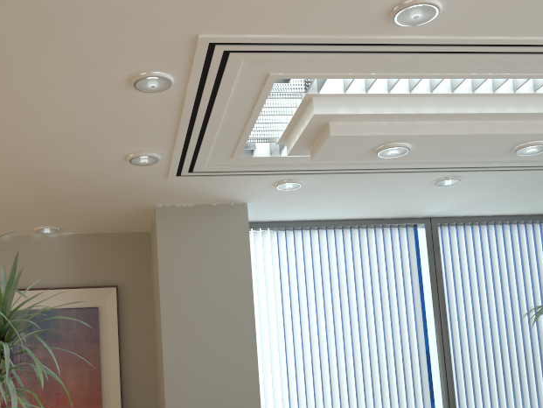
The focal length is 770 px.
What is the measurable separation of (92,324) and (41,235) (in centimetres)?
98

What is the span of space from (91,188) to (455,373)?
156 inches

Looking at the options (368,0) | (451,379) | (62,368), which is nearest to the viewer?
(368,0)

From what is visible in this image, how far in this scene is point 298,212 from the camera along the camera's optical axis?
7.14 meters

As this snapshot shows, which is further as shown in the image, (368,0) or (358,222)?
(358,222)

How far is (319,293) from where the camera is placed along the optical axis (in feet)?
24.3

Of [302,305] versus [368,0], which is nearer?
[368,0]

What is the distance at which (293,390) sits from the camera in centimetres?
710

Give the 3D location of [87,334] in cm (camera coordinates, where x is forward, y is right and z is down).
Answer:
(699, -171, 120)

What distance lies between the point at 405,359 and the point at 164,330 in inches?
97.7

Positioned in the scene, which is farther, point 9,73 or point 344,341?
point 344,341

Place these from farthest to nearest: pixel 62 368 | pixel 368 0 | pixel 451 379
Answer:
pixel 451 379
pixel 62 368
pixel 368 0

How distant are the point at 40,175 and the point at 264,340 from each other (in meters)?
2.73

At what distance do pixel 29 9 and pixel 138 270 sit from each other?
414 centimetres

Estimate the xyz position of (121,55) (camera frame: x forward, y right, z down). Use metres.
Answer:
(3.91, -0.74, -0.73)

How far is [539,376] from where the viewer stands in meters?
7.62

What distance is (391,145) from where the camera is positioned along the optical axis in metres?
4.95

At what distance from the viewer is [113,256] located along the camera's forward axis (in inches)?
287

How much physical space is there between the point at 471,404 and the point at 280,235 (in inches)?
96.9

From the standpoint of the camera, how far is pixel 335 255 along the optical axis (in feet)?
24.8

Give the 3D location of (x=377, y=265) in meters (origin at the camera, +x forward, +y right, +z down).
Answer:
(7.65, 1.04, 0.61)

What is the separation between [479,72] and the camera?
177 inches

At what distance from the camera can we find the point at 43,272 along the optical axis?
23.3 ft
